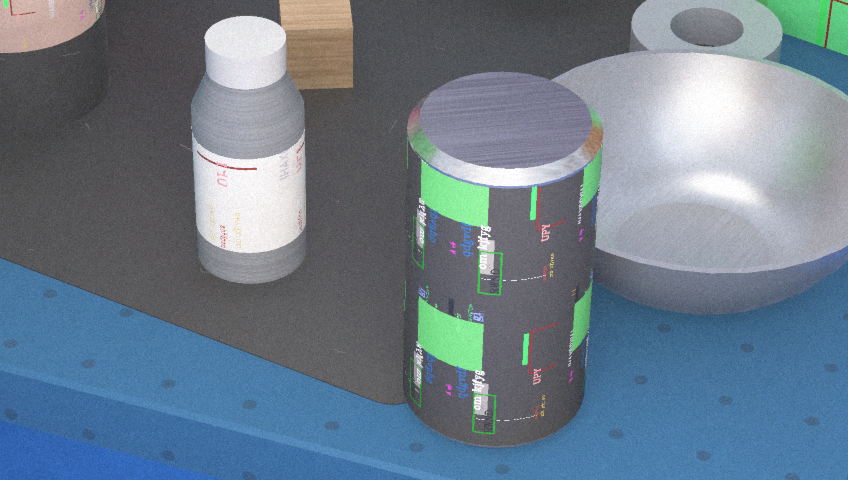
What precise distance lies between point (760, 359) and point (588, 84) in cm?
14.0

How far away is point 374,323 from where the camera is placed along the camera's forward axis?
0.924 metres

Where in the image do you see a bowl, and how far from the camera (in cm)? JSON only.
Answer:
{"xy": [715, 178], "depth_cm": 98.9}

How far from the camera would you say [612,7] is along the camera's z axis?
110.9 cm

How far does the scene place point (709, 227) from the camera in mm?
970

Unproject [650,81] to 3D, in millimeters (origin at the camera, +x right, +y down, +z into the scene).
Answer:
(92, -64, 991)

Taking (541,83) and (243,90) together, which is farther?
(243,90)

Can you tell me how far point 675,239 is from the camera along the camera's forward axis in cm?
96.3

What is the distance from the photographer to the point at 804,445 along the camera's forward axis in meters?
0.874

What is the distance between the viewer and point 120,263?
951 millimetres

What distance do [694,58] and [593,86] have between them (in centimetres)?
4.4

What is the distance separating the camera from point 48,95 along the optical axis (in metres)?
1.014

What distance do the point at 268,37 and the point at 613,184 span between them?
0.543 ft

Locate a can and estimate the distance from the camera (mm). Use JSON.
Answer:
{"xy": [499, 257], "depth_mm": 812}

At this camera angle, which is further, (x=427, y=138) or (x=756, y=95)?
(x=756, y=95)

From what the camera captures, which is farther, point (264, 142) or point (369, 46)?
point (369, 46)

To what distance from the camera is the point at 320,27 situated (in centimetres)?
103.5

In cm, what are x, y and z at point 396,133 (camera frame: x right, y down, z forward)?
(-1.2, -4.5, 102.6)

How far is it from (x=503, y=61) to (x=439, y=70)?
2.9cm
